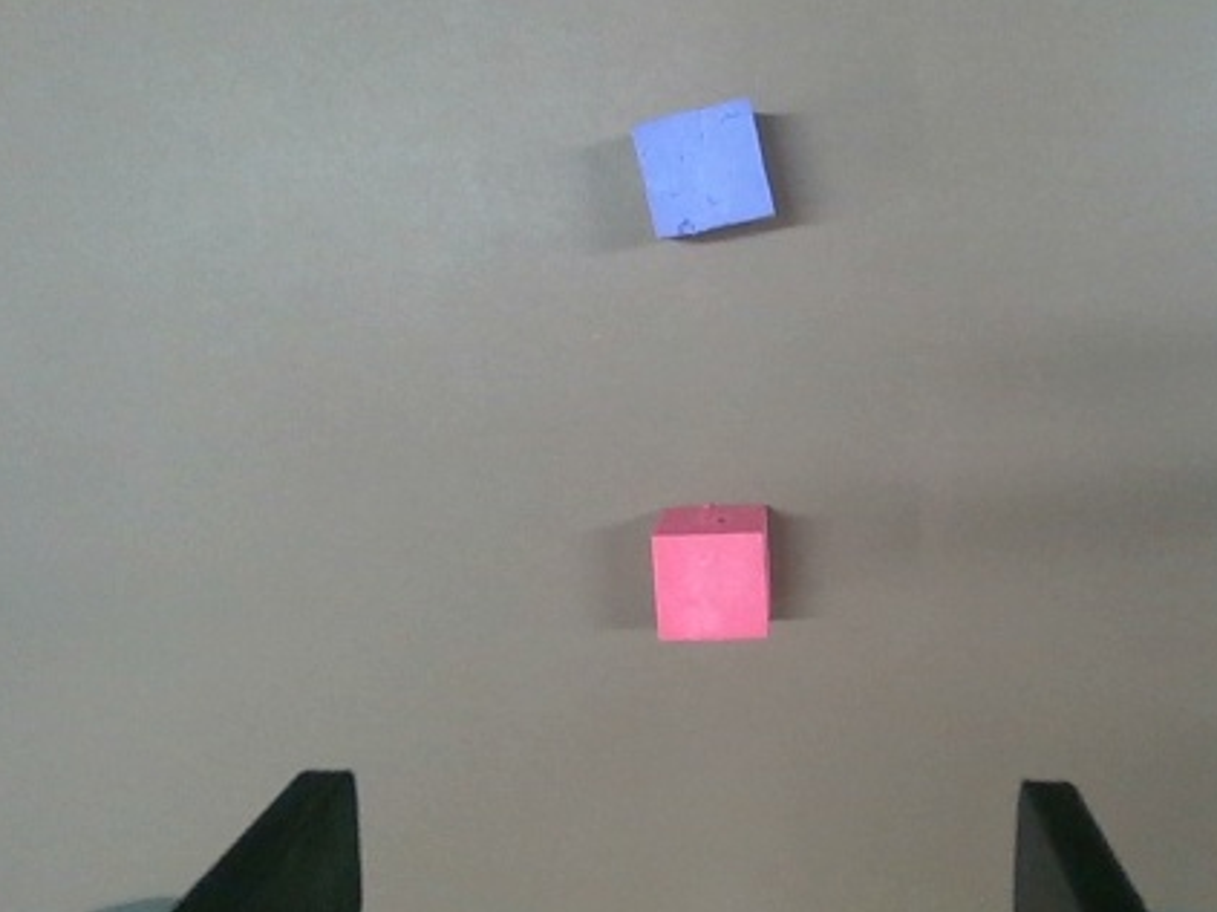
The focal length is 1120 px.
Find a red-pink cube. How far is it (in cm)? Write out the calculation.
Position in the image: (710, 575)
Endpoints: (653, 574), (771, 574)
Apparent span = 771 - 653 = 118 px
Physical span ≈ 6.3 cm
Distance = focal length * physical span / apparent span = 1120 * 6.3 / 118 = 59.8 cm
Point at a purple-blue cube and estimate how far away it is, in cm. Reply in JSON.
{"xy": [705, 171], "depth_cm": 56.4}
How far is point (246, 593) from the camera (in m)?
0.67
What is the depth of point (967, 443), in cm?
64.2
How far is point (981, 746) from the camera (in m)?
0.67
